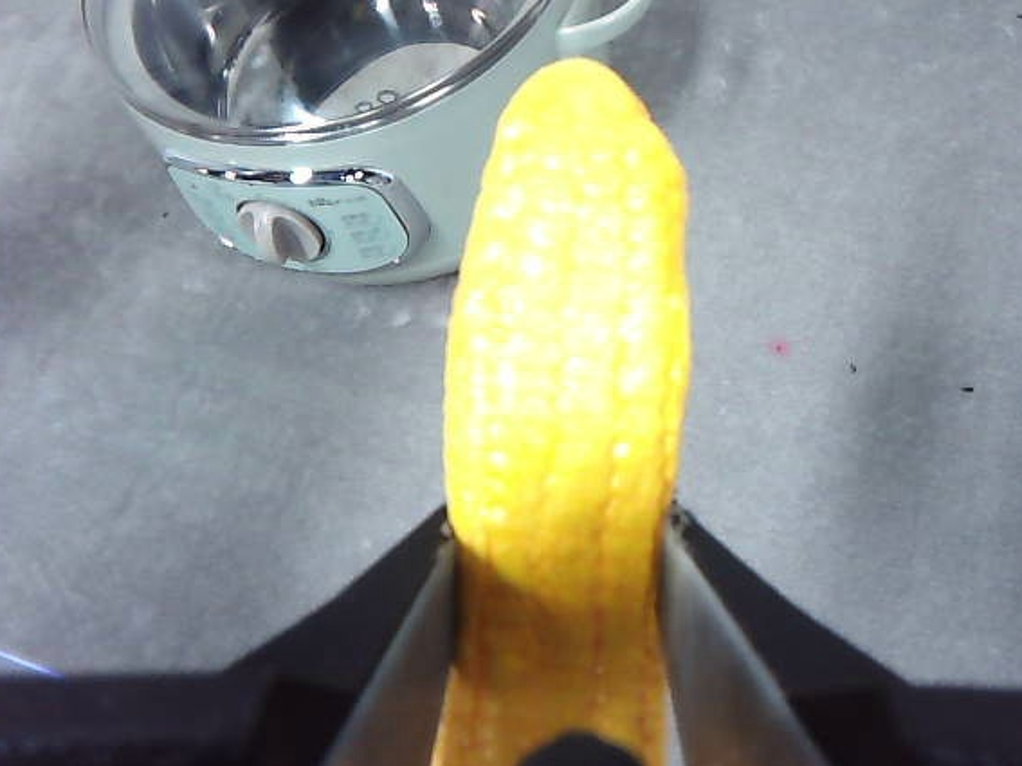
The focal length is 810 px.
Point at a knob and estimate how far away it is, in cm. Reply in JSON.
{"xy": [285, 235], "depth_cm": 37.0}
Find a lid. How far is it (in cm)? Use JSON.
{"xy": [264, 38], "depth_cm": 47.7}
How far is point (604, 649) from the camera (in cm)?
11.7
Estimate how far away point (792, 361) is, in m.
0.408
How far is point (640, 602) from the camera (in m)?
0.117
